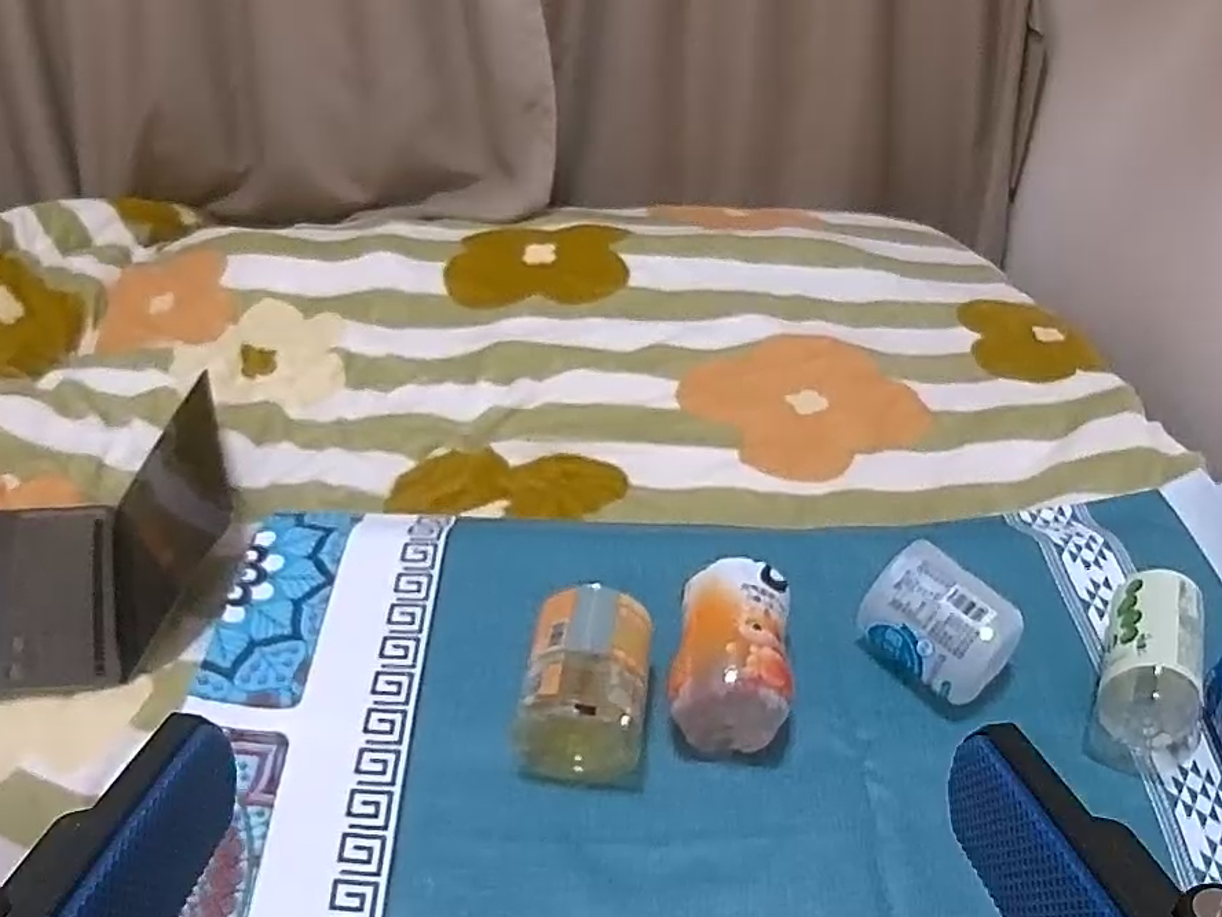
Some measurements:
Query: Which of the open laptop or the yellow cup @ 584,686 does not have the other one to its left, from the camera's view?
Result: the open laptop
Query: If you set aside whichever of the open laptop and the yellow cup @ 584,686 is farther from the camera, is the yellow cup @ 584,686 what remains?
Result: yes
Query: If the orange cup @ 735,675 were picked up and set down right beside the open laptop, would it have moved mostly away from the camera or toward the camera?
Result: away from the camera
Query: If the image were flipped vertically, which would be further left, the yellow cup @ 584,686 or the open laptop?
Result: the open laptop
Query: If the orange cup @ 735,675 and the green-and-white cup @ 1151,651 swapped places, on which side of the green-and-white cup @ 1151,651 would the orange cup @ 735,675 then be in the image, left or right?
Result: right
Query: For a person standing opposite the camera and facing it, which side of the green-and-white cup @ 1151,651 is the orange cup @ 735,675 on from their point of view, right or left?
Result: right
